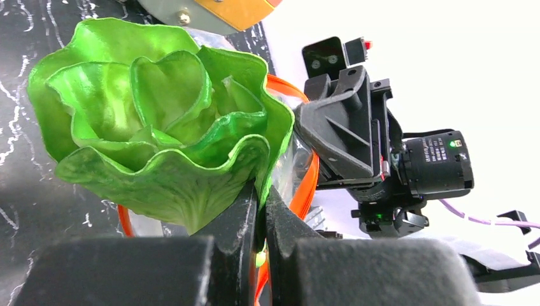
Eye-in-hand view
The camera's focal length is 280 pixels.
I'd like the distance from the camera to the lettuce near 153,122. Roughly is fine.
approximately 14 centimeters

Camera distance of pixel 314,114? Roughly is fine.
approximately 16 centimeters

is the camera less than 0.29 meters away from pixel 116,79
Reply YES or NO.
YES

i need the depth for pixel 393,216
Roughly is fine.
approximately 30 centimeters

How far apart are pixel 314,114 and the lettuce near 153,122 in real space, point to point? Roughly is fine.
approximately 9 centimeters

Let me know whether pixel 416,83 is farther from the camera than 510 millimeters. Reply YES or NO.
YES

